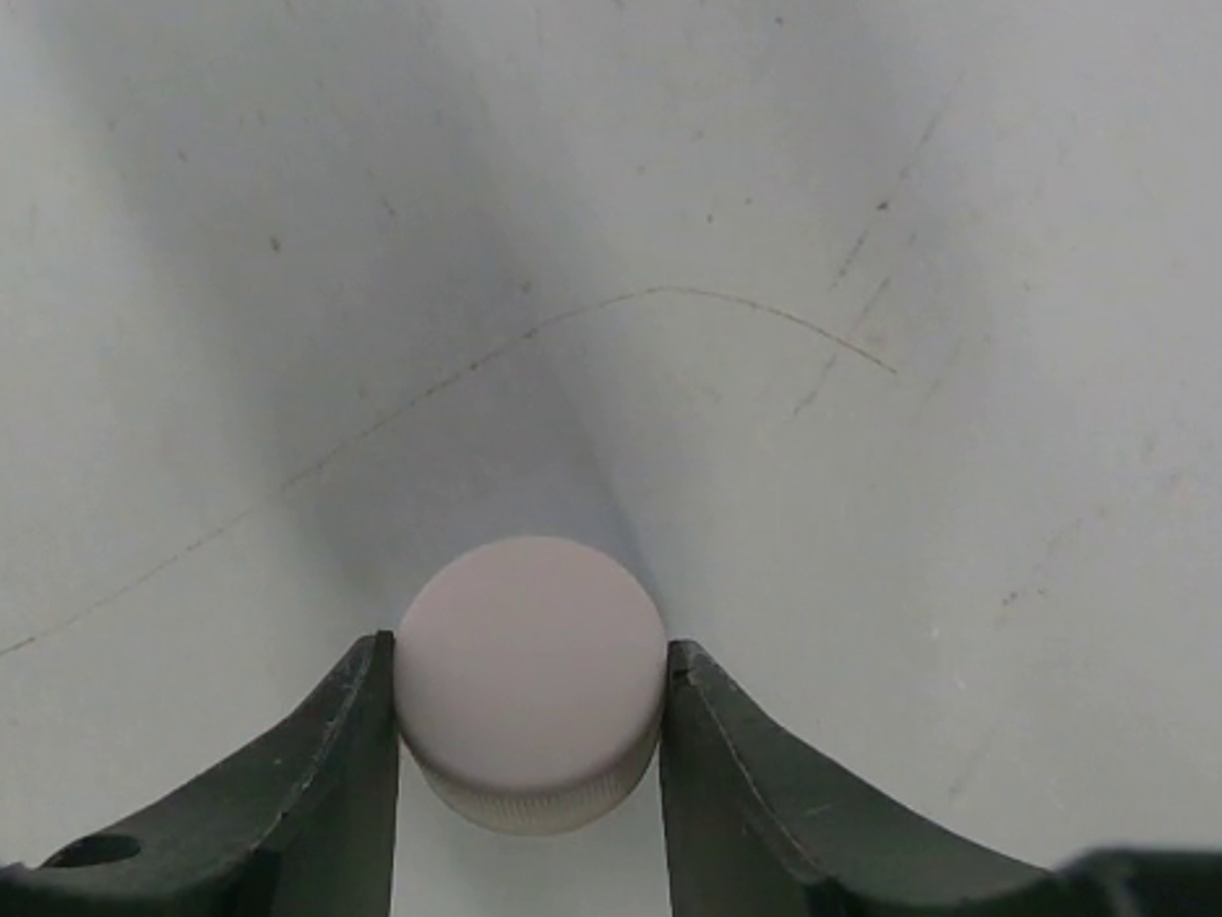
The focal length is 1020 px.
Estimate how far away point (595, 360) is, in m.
0.151
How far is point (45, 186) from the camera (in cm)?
15.6
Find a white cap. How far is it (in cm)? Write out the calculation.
Position in the image: (532, 663)
Opposite edges: (531, 537), (531, 834)
Size in the image = 834 - 537 = 297 px
Physical size ≈ 4.1 cm
Distance from the camera = focal length × physical size / size in the image = 1020 × 4.1 / 297 = 14.1 cm
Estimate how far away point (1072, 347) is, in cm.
14.4
